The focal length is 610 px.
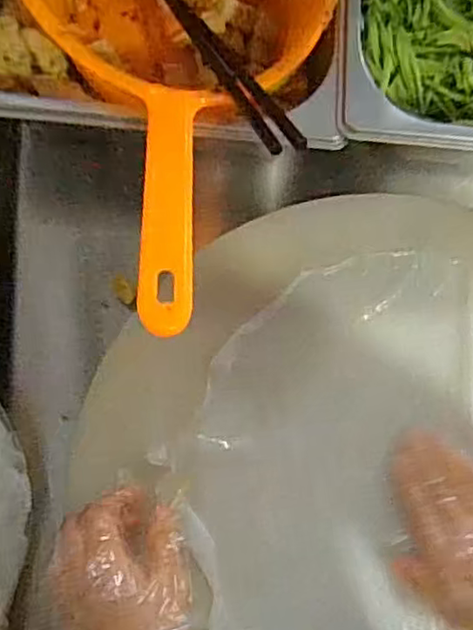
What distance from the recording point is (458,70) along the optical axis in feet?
1.49

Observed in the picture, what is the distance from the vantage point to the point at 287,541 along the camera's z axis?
0.43 meters

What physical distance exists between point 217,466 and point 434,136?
0.27 metres

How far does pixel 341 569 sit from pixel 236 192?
0.33m

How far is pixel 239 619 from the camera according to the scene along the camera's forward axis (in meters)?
0.42

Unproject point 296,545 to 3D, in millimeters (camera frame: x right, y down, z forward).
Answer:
(45, 172, 431)

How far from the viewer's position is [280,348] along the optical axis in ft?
1.50

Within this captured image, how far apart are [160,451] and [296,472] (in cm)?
10.0

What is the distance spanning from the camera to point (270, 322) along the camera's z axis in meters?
0.46

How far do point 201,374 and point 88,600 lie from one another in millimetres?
167

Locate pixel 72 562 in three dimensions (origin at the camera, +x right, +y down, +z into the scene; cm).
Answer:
(-10.2, 16.1, 39.4)

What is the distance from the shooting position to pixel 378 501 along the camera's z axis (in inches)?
17.03

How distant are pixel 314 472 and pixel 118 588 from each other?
6.16 inches

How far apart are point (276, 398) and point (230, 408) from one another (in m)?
0.04

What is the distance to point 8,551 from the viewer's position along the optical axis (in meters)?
0.41

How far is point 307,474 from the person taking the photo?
1.443 feet

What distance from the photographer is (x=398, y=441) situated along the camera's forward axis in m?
0.43

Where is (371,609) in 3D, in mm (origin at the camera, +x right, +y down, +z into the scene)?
(101, 222, 421)
